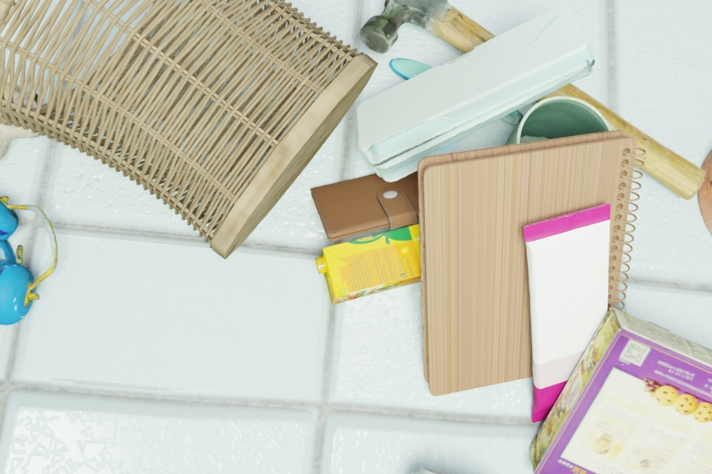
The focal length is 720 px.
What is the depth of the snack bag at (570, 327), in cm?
56.4
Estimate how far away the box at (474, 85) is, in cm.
58.7
